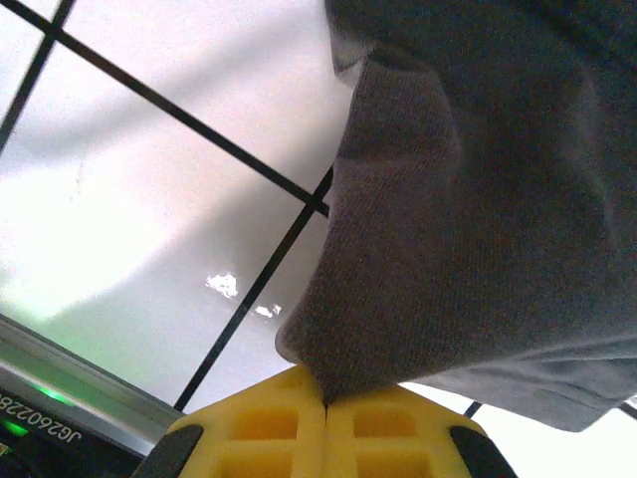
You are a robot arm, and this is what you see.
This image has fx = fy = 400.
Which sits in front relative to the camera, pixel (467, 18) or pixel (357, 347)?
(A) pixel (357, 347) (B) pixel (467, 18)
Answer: A
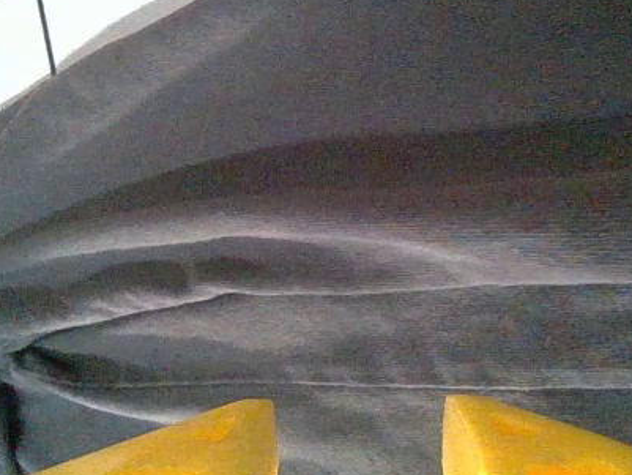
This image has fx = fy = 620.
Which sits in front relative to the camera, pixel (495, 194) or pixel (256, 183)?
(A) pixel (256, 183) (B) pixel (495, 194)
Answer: B
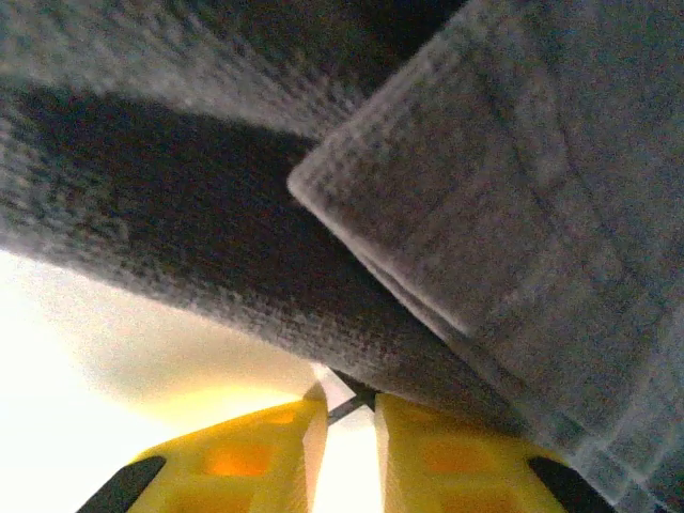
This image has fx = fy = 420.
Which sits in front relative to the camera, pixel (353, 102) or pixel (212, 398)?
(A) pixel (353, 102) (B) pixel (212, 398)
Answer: A
